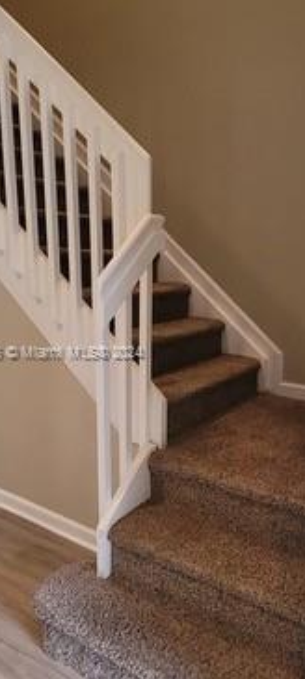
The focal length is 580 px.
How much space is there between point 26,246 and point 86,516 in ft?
3.88

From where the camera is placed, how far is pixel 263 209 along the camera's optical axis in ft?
9.17

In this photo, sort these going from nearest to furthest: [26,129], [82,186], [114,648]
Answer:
[114,648], [26,129], [82,186]

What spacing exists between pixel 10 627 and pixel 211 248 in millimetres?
1952

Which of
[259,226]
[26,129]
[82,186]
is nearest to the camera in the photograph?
[26,129]

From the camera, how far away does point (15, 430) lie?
2.74 m

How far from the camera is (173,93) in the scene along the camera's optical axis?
3011 millimetres

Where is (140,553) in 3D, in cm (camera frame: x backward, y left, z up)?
(-190, 4, -71)

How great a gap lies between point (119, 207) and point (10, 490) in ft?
5.17

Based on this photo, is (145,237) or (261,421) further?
(261,421)

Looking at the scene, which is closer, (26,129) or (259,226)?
(26,129)

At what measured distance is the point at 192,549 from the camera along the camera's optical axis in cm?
185

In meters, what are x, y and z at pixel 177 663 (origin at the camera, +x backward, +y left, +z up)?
(-1.59, -0.07, -0.91)

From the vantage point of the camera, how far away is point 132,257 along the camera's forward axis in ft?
6.16

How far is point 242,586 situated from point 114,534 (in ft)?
1.65

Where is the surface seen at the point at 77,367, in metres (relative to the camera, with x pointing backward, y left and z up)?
(-2.32, 0.30, -0.11)

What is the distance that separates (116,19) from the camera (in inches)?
126

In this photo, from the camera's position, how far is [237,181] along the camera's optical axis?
2857 millimetres

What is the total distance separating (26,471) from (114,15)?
2459mm

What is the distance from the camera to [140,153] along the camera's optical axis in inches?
77.3

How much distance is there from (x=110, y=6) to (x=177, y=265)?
1476 millimetres

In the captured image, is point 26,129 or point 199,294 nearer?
point 26,129

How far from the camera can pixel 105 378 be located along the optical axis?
1845 mm
